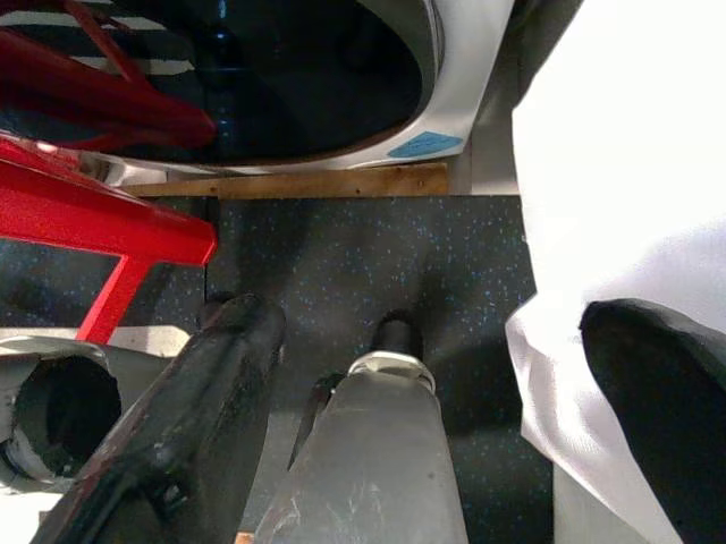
Query: the depth at the point at <386, 411>?
Result: The z-distance from the camera to the point at <386, 411> is 8.2 inches.
Query: Identify whichever of the point at <431, 407> and the point at <148, 95> lies farther from the camera.
Result: Of the point at <431, 407> and the point at <148, 95>, the one sitting further away is the point at <148, 95>.
Query: Taking depth into account, what's the distance between the point at <398, 311> and the point at <148, 95>?
Result: The point at <398, 311> and the point at <148, 95> are 16.3 inches apart.
Query: i need the depth for the point at <371, 147>
Result: Measured from the camera, the point at <371, 147> is 21.5 inches away.
